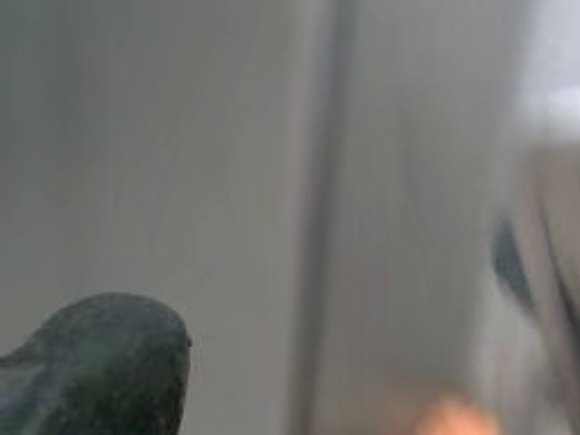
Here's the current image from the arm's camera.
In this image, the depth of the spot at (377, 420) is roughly 86 centimeters.
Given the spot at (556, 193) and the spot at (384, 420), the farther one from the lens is the spot at (384, 420).
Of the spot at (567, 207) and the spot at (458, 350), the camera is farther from the spot at (458, 350).
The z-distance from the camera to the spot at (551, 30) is 90 centimeters.
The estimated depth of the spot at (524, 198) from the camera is 49 centimeters.
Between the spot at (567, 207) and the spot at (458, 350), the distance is 59 centimeters.
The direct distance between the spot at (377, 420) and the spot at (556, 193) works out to 45 centimeters.
